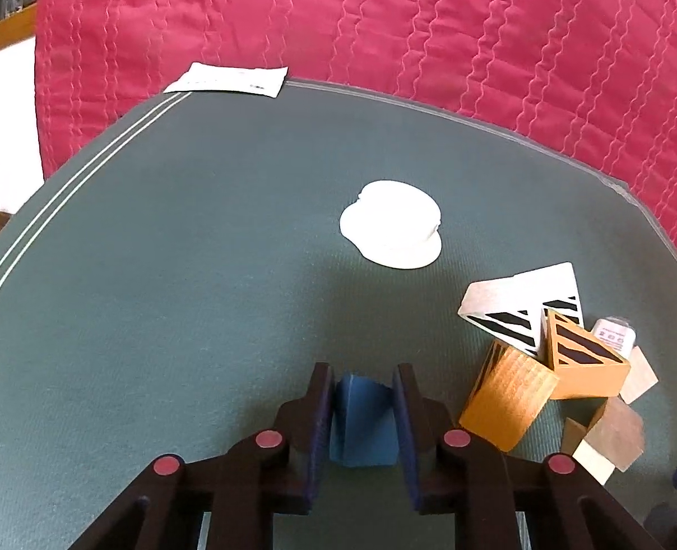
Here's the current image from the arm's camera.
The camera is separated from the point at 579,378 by 4.9 in.
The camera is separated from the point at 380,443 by 4.4 in.
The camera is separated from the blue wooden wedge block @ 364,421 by 4.4 in.
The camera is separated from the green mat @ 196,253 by 6.9 in.
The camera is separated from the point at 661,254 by 12.4 in.
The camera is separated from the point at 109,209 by 7.4 in.
